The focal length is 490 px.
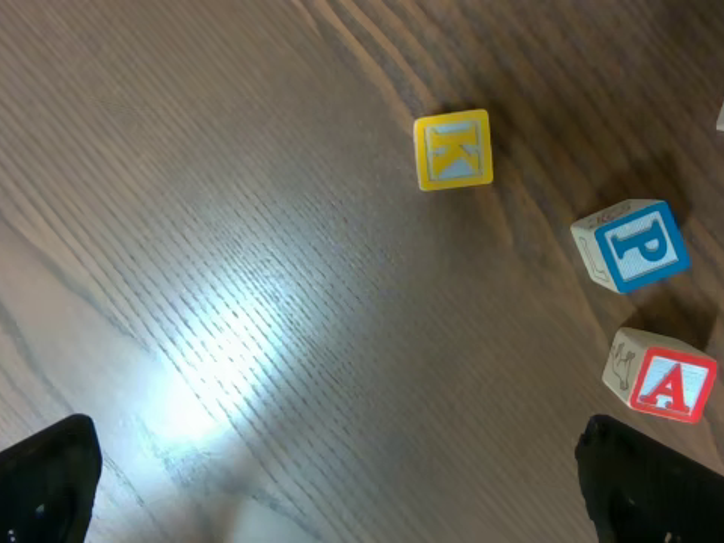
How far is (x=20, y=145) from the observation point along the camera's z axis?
25.2 cm

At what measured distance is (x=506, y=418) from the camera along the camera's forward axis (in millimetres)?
253

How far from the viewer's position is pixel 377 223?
0.24 meters

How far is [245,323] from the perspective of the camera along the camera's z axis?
25.7 centimetres

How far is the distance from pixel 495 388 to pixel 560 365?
1.30 inches

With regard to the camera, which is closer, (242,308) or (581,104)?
(581,104)

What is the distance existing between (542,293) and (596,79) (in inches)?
3.92

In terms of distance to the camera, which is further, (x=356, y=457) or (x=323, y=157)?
(x=356, y=457)

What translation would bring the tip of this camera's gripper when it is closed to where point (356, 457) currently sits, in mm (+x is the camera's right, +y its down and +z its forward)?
(3, 67, 169)

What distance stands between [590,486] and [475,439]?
169 millimetres

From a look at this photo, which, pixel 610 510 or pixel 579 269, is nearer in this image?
pixel 610 510

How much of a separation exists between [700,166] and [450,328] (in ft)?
0.43

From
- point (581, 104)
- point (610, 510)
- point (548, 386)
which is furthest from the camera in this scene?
point (548, 386)

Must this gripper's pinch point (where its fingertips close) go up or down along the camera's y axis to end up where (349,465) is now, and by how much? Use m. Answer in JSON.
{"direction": "down", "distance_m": 0.071}

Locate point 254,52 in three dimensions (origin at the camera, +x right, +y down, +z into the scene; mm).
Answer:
(-52, -106, 234)

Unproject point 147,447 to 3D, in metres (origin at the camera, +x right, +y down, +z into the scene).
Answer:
(-0.125, 0.102, 0.276)

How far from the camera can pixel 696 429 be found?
245 mm

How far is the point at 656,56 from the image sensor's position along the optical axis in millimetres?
220

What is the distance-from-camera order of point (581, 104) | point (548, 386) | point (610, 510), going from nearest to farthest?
point (610, 510), point (581, 104), point (548, 386)

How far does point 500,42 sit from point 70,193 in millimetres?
230

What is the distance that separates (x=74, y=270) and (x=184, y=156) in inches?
3.61

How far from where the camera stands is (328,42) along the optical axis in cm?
23.1

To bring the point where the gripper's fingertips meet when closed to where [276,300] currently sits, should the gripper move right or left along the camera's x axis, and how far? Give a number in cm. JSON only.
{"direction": "left", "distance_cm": 3.8}

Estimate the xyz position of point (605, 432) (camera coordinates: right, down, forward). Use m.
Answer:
(0.044, 0.029, 0.090)

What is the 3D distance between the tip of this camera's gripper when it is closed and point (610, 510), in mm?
51

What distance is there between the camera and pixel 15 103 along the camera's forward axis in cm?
24.9

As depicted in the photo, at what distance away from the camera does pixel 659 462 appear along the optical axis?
76mm
